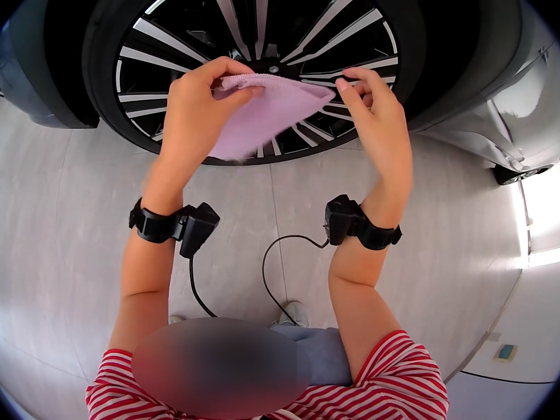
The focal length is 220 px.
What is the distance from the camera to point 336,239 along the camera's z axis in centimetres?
27.2

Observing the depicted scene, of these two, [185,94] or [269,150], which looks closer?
[185,94]

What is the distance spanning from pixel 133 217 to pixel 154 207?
0.026 m

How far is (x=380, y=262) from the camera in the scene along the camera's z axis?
0.278m

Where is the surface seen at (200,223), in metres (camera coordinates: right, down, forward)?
(-0.083, 0.014, 0.214)

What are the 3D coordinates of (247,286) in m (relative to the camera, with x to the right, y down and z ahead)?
(-0.094, 0.221, 0.588)

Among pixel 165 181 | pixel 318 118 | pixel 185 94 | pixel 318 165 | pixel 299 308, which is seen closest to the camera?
pixel 185 94

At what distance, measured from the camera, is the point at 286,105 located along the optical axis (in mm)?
227

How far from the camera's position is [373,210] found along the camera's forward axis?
0.229 metres

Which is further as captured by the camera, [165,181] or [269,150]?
[269,150]

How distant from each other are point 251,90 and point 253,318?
1.911ft

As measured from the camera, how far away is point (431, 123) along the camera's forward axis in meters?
0.444

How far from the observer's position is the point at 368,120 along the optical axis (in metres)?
0.179

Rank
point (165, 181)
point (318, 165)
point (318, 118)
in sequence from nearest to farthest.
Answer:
point (165, 181) → point (318, 118) → point (318, 165)

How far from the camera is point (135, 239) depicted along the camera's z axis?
0.214 m

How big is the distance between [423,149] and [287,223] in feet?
3.179

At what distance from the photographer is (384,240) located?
0.778 ft

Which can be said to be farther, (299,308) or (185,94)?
(299,308)

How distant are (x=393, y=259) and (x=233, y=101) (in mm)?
868

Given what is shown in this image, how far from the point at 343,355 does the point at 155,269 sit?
0.259 metres

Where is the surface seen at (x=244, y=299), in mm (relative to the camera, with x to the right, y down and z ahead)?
(-102, 259, 577)

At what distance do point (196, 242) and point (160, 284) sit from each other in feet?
0.296

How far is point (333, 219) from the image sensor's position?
240 millimetres
